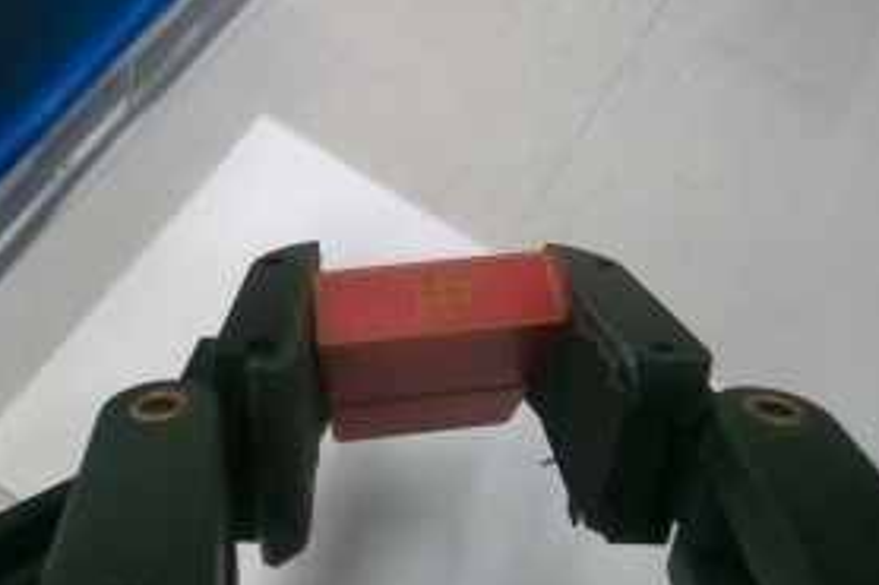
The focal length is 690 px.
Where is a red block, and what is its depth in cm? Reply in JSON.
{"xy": [441, 330], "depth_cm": 7.8}
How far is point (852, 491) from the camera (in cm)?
6.1
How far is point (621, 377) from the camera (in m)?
0.074
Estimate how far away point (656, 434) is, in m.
0.075
